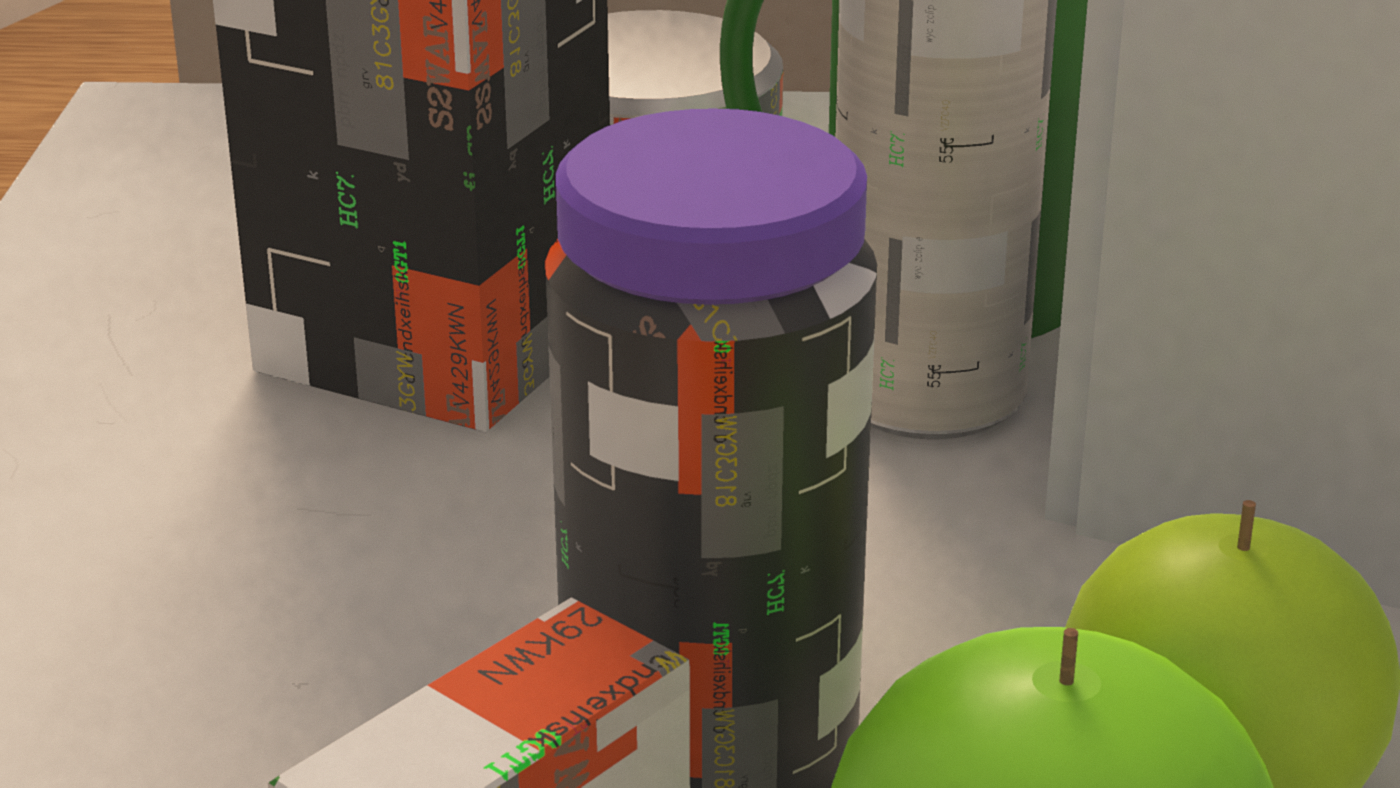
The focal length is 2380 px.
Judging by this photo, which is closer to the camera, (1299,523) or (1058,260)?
(1299,523)

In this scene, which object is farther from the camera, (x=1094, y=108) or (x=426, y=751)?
(x=1094, y=108)

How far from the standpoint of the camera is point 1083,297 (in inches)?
21.89

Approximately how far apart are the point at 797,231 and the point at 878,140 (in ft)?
0.56

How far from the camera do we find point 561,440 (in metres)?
0.45

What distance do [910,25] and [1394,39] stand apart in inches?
4.65

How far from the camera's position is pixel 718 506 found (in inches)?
17.25

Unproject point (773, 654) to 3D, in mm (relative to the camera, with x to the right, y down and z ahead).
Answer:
(14, 50, 458)

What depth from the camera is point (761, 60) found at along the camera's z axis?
75.9 cm

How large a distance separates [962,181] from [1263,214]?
0.275 feet

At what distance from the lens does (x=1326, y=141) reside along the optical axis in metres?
0.51

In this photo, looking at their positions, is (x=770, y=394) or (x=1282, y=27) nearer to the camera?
(x=770, y=394)

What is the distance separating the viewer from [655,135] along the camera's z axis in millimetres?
450

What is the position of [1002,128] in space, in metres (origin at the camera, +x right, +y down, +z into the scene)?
(0.073, -0.064, 0.578)

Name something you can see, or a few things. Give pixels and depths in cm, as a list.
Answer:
- jar [720,421]: 42.9 cm

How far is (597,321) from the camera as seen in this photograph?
1.403ft

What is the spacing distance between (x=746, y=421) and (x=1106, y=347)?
153mm

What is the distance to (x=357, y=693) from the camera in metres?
0.53
